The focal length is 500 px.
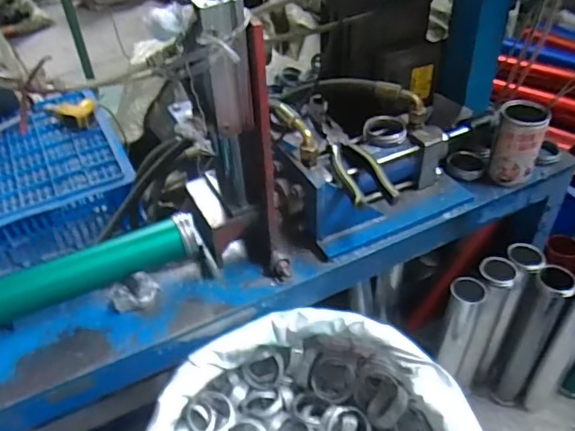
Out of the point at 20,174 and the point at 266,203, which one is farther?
the point at 20,174

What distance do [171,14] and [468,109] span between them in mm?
544

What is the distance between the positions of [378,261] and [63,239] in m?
0.67

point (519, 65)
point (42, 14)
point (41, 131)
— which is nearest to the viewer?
point (519, 65)

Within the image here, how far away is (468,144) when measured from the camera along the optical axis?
79.6 cm

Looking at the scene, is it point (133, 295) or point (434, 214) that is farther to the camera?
point (434, 214)

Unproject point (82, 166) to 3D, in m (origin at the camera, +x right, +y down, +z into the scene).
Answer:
(-0.425, -0.102, 1.025)

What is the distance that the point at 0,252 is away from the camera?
956mm

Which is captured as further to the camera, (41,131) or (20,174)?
(41,131)

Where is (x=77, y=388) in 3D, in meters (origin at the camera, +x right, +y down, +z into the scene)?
(-0.236, 0.194, 0.555)

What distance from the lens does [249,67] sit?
0.48 m

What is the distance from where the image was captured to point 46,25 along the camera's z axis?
243.9cm

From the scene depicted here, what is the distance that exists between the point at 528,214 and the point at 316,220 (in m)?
0.44

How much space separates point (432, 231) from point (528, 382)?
1.468 ft

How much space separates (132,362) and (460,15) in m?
0.65

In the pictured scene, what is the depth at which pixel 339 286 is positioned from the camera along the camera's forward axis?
2.275 ft

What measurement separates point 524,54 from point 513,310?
461 mm

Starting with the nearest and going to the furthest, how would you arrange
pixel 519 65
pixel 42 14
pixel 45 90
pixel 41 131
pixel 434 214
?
pixel 45 90, pixel 434 214, pixel 519 65, pixel 41 131, pixel 42 14

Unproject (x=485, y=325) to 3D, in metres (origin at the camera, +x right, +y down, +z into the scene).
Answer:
(0.351, 0.195, 0.905)

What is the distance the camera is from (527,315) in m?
0.88

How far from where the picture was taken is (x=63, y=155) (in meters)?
1.06

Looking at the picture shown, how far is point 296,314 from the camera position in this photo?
0.64m

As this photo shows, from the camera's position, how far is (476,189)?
754 millimetres
